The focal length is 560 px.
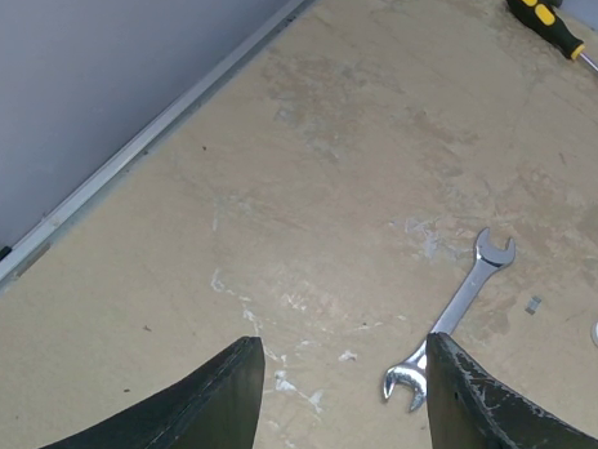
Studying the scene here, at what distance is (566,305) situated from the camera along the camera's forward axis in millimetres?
422

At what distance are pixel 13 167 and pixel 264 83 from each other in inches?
8.13

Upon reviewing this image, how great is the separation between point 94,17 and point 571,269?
40.8 centimetres

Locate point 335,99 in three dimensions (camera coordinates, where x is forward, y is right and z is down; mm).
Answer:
(499, 34, -110)

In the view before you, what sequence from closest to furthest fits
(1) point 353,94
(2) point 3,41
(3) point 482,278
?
(2) point 3,41 → (3) point 482,278 → (1) point 353,94

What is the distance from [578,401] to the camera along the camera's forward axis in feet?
1.26

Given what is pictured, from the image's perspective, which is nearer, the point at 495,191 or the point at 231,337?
the point at 231,337

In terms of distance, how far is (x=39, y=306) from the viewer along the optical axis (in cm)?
39.5

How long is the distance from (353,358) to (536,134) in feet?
0.92

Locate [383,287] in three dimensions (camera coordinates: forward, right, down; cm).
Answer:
(41.8, 6.5, 4.8)

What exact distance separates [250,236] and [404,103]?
0.632ft

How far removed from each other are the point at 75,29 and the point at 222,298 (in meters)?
0.21

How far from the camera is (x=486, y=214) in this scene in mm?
456

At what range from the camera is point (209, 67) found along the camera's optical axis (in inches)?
21.65

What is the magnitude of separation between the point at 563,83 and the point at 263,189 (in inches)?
12.91

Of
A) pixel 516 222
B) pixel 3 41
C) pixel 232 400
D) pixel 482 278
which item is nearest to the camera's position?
pixel 232 400

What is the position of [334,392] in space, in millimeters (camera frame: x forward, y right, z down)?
(379, 25, 116)

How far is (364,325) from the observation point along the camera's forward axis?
1.321ft

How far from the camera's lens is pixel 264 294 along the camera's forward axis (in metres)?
0.41

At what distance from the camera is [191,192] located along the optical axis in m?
0.44

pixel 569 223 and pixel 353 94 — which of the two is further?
pixel 353 94

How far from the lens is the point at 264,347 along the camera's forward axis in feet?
1.28
